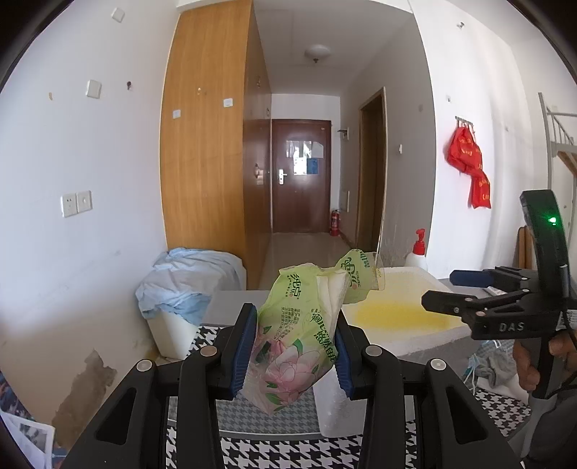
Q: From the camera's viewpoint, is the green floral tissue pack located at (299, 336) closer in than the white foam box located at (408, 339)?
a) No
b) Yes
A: b
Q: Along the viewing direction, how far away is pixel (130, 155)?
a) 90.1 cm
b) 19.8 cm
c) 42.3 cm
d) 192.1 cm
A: a
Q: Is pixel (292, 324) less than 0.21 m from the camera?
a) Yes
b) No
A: a
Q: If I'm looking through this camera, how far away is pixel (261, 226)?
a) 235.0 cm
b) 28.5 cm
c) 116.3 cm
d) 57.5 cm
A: a
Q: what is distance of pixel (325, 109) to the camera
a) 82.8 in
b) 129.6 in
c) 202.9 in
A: b
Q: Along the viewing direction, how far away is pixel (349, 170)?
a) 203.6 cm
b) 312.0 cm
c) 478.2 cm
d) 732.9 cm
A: b
